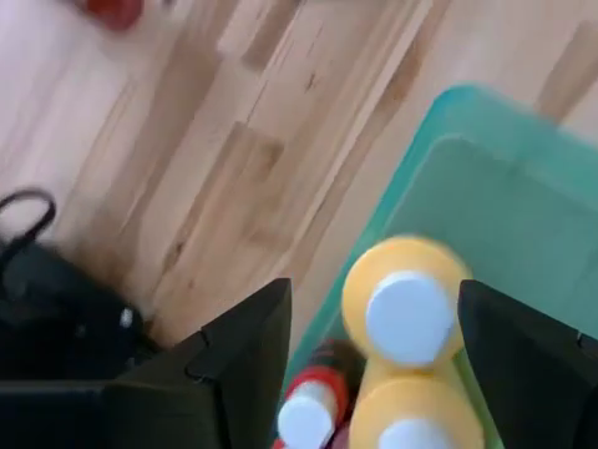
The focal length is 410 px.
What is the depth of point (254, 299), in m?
0.089
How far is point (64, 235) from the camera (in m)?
0.329
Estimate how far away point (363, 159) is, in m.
0.291
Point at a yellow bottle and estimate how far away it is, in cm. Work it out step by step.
Location: (406, 275)
Opposite edges: (396, 364), (413, 237)
Apparent size = √((413 - 396)² + (364 - 237)²) = 128 px
Actual size ≈ 4.8 cm
Depth = focal length · actual size / apparent size = 410 · 4.8 / 128 = 15.4 cm
